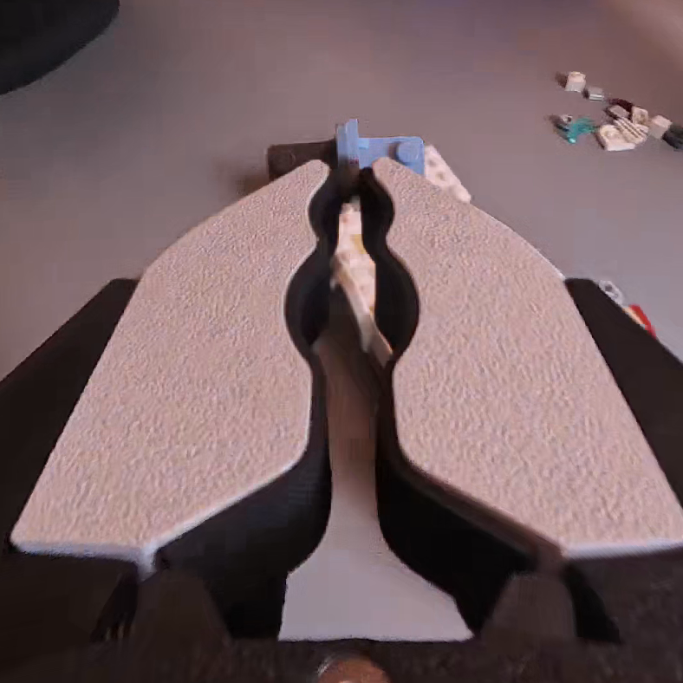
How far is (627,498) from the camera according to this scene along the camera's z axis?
0.071 metres

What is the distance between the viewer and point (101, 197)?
28.3 centimetres

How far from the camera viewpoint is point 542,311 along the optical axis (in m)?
0.091

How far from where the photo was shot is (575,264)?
0.295 meters

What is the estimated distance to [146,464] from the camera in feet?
0.245

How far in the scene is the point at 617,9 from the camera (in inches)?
16.02

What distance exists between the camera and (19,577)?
6.7 cm

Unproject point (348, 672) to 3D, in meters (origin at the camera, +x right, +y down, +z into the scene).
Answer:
(0.001, 0.023, 0.057)

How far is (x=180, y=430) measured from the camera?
7.8cm

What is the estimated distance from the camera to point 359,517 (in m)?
0.231
